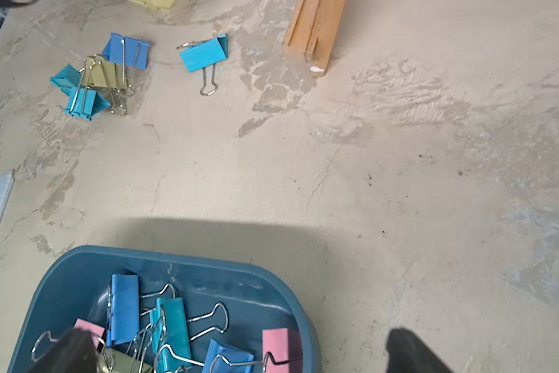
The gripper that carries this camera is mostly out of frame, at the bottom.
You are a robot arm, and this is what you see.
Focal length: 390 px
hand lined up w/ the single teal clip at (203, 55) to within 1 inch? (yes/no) no
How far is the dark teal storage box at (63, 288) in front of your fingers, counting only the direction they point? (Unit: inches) 7.4 inches
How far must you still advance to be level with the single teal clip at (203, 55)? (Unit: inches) 14.5 inches
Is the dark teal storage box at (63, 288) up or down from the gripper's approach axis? down
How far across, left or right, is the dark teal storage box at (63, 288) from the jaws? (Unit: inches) left by 6.2 inches
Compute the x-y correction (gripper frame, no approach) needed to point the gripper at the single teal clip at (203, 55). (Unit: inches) left by 1.7 inches, then down by 1.3 inches
